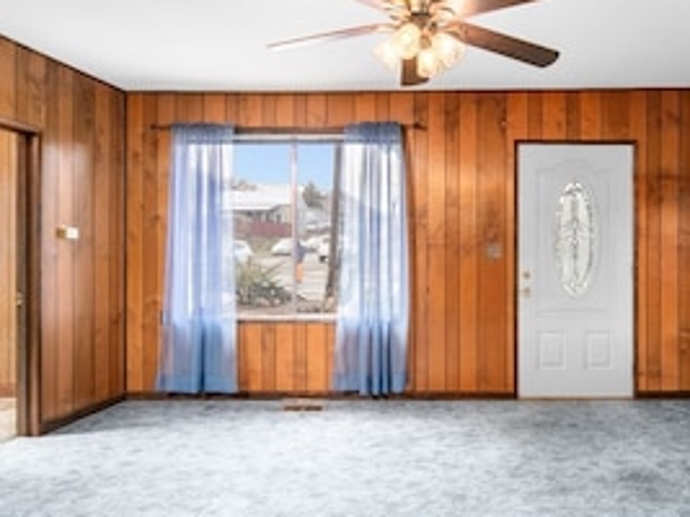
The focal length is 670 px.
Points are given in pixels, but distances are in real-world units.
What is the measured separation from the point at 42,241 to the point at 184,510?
250 cm

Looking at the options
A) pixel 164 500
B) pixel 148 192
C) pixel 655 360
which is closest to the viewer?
pixel 164 500

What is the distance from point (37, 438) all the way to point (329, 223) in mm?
2590

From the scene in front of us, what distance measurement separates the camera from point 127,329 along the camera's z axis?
616 cm

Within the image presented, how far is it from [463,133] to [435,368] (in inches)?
78.8

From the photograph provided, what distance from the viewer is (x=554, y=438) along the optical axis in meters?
4.27

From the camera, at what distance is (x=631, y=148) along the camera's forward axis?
5.30 m

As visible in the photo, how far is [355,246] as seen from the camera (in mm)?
5650

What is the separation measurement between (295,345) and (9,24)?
9.87 feet

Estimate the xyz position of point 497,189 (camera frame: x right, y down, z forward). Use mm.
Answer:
(1328, -576, 5528)

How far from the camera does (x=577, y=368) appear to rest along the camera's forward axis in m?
5.36

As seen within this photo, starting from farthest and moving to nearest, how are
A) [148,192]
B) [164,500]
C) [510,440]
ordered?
[148,192] → [510,440] → [164,500]

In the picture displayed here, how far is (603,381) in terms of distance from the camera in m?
5.31

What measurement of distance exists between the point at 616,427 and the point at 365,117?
3.21 metres

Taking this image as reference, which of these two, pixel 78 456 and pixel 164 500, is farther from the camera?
pixel 78 456

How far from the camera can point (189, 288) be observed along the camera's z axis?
19.3 feet

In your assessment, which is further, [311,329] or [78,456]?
[311,329]

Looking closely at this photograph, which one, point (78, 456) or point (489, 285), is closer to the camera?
point (78, 456)

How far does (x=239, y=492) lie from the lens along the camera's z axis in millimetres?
3643

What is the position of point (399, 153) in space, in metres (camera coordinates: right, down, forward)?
(0.50, -0.87, 5.58)

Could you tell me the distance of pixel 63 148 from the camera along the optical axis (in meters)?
5.39

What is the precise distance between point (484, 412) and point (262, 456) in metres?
1.77

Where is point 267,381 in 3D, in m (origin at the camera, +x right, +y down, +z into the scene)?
(-0.58, 1.05, 5.93)
